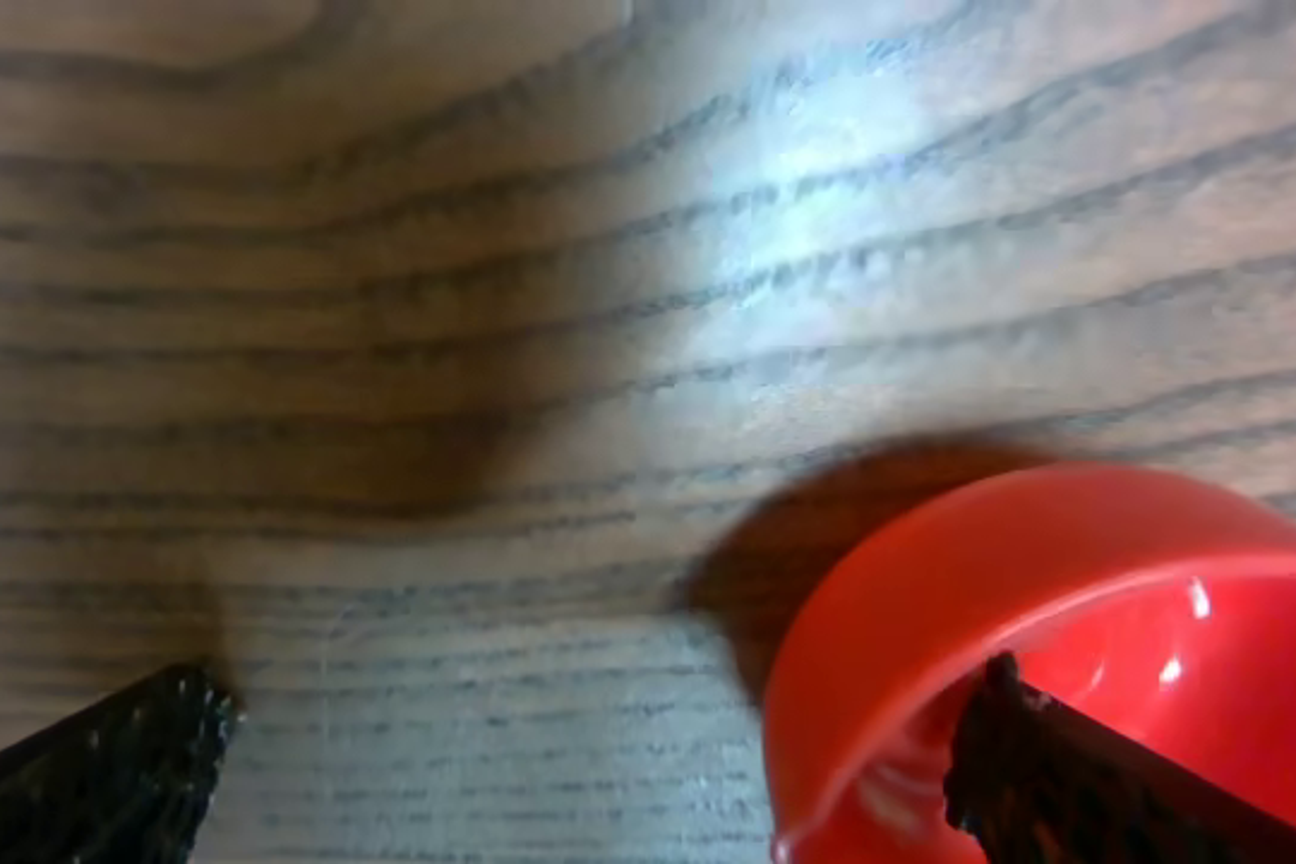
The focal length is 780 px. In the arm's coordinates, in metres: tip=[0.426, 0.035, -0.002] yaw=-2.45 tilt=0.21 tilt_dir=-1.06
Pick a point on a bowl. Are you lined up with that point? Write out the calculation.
Bowl: at (1239, 670)
Where the gripper would land: (591, 693)
Offset right in the image ≈ 0.073 m
Offset up in the image ≈ 0.010 m
Image right, in the arm's axes = (cos(yaw), sin(yaw)) = (cos(-2.45), sin(-2.45)) = (-0.770, -0.638)
Image up, in the arm's axes = (-sin(yaw), cos(yaw)) = (0.638, -0.770)
Move = offset right * image right + offset up * image up = 0.073 * (-0.770, -0.638) + 0.010 * (0.638, -0.770) = (-0.050, -0.054) m
Target = tip + move = (0.426, 0.035) + (-0.050, -0.054) = (0.376, -0.019) m
Distance to move = sqrt((-0.050)^2 + (-0.054)^2) = 0.074 m
Lined up (within 0.02 m)? 0.074 >= 0.02, so no
